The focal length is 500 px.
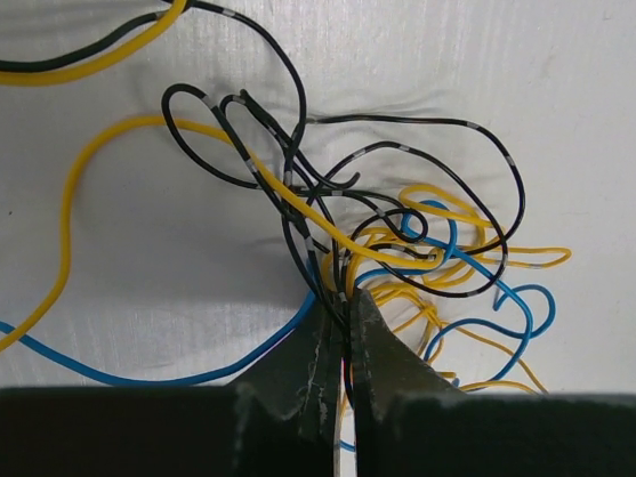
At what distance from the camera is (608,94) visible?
0.507 ft

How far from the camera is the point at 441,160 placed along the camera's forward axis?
5.57 inches

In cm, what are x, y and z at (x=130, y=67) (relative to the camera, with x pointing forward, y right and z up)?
(10.2, -3.7, 3.4)

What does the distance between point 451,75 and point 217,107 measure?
0.062 m

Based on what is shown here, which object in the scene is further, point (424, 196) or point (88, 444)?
point (424, 196)

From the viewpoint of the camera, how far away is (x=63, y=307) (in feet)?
0.393

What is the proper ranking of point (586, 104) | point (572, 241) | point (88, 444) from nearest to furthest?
point (88, 444) → point (586, 104) → point (572, 241)

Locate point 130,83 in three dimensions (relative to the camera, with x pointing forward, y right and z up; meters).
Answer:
(0.103, -0.038, 0.031)

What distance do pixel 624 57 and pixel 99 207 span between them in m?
0.158

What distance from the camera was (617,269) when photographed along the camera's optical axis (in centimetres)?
20.3

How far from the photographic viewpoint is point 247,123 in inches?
4.55

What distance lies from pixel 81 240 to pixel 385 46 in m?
0.084

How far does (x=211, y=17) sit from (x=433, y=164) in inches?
2.80

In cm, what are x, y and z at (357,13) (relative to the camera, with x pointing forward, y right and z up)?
(11.3, 0.9, 5.2)

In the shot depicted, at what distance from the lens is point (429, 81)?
128mm

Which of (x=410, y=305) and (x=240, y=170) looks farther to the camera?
(x=410, y=305)

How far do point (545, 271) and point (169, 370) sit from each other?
0.138 meters

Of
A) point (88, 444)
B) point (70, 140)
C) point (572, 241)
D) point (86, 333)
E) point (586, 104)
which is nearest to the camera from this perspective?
point (88, 444)

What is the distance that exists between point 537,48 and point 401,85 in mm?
45

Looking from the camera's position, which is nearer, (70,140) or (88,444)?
(88,444)

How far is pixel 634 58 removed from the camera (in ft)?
0.498

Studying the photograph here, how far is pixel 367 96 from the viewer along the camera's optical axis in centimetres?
12.4

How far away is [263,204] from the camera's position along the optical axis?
0.127m
